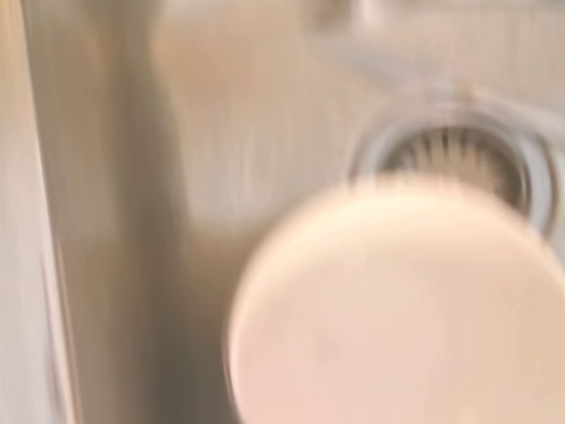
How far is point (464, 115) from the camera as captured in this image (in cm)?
43.1

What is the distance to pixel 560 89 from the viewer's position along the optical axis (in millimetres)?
433

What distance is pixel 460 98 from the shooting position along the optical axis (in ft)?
1.412

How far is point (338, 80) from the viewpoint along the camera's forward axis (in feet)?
1.421

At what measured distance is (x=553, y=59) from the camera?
0.432 metres

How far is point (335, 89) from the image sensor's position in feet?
1.422
